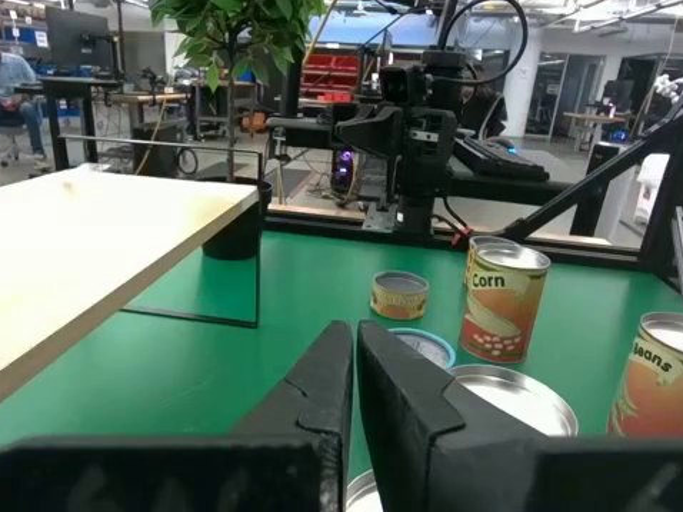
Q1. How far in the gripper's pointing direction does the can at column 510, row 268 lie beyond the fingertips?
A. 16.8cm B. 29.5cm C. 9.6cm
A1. B.

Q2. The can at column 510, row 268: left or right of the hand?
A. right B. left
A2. A.

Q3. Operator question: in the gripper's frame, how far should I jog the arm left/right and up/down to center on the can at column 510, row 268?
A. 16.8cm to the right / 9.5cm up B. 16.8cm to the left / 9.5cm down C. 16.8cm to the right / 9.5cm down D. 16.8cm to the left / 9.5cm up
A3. C.

